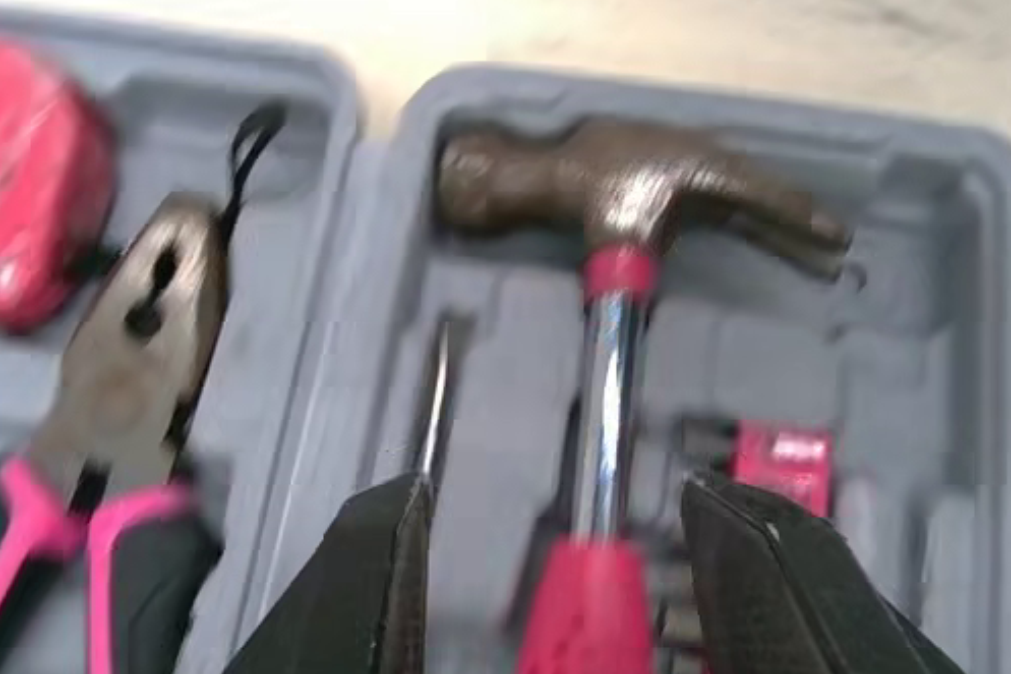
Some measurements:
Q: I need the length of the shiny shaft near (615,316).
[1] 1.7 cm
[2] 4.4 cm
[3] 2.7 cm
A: 2
